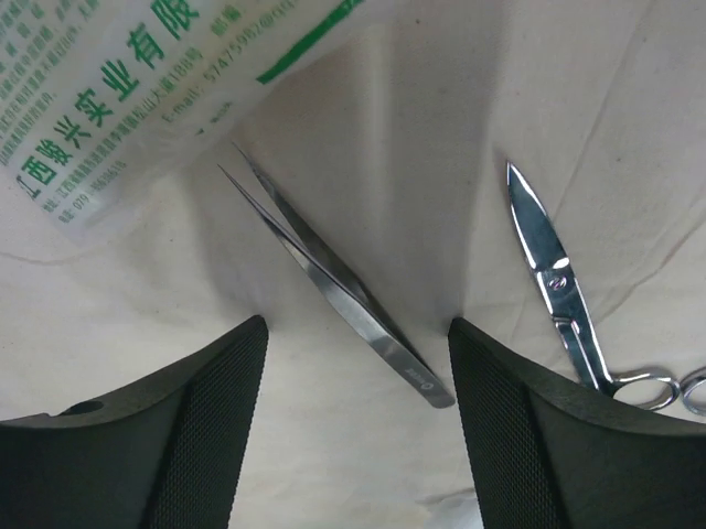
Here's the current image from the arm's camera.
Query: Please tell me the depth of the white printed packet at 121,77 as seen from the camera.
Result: 6.4 centimeters
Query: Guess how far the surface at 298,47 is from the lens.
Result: 6.2 centimeters
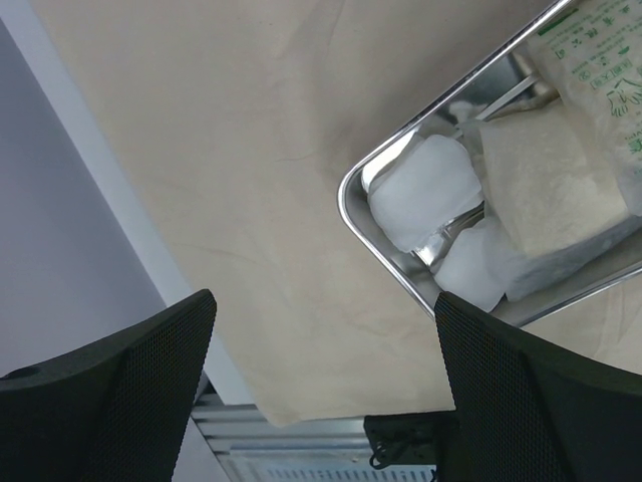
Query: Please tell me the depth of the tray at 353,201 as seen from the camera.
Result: 29.0 centimeters
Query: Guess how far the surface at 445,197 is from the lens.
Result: 27.6 centimeters
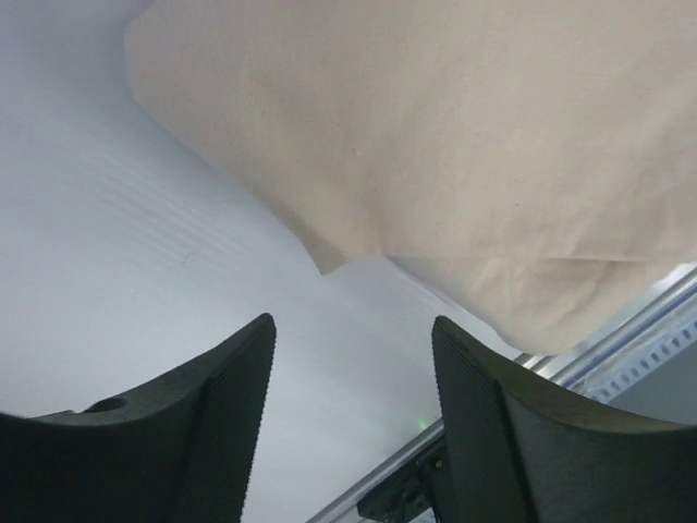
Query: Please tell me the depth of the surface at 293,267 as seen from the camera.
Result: 24.2 centimeters
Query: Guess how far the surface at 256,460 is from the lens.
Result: 33.5 centimeters
